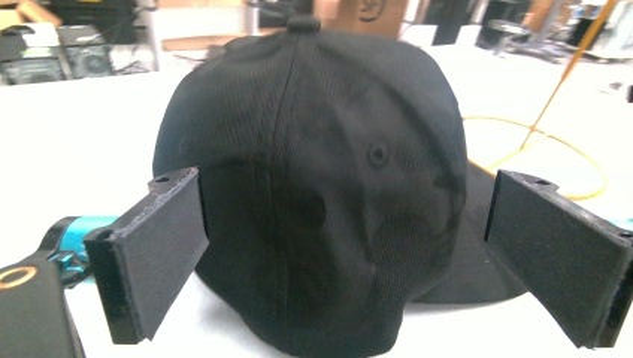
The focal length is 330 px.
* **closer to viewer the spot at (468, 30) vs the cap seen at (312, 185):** cap seen at (312, 185)
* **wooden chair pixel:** wooden chair not visible
